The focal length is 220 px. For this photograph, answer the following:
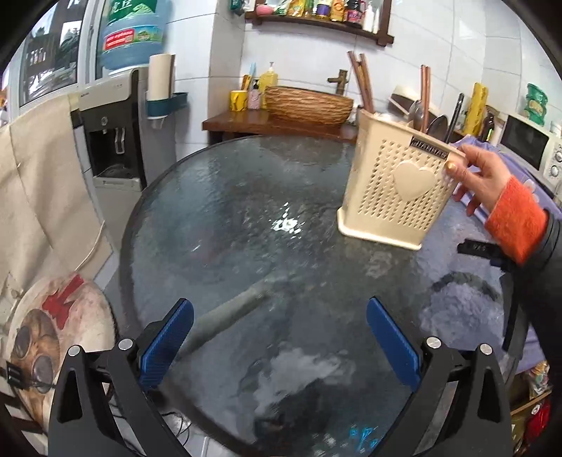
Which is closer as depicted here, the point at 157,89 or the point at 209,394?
the point at 209,394

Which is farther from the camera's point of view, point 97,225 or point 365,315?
point 97,225

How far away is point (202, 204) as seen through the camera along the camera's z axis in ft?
1.035

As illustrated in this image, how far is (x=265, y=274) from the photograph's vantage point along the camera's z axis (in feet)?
0.756

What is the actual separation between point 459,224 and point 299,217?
0.403 metres

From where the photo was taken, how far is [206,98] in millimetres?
716

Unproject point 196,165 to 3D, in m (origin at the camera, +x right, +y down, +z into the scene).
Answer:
(-0.180, -0.153, 0.418)

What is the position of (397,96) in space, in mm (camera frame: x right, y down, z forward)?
(574, -690, 779)

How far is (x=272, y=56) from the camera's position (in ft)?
2.820

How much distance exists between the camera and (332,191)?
0.390 m

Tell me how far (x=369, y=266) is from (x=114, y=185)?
95.9cm

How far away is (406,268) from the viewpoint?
259 mm

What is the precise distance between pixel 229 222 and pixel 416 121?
304 millimetres

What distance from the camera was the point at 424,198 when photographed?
0.237 m

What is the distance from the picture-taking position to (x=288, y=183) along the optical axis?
15.45 inches

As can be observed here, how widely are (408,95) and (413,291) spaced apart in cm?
99.4

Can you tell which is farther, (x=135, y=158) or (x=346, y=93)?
(x=346, y=93)

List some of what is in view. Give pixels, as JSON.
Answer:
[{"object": "round textured glass desk", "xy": [246, 218]}]
